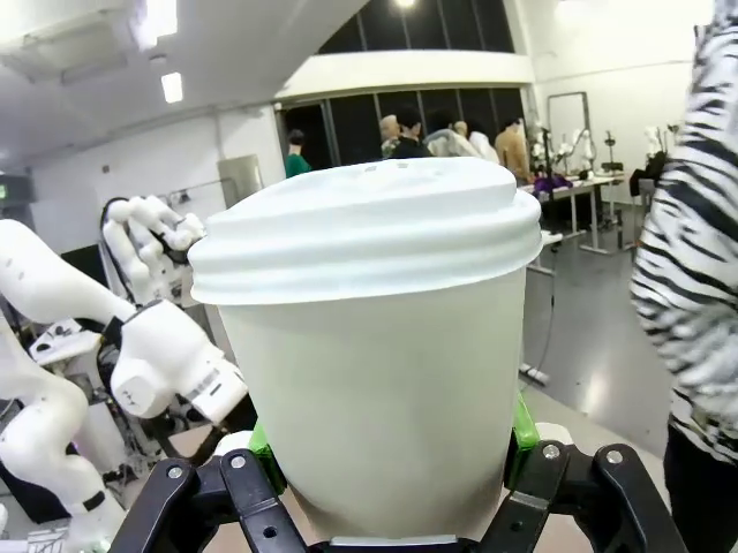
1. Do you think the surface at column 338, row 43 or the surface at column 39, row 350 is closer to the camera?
the surface at column 39, row 350
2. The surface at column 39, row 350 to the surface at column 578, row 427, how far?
2.98 m
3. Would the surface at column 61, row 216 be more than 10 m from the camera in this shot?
no
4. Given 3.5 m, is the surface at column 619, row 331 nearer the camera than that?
yes
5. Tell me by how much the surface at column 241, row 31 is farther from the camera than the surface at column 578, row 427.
1.07 m
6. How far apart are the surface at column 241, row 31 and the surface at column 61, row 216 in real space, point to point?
4.50 m
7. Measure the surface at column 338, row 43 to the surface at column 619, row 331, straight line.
5.95 m
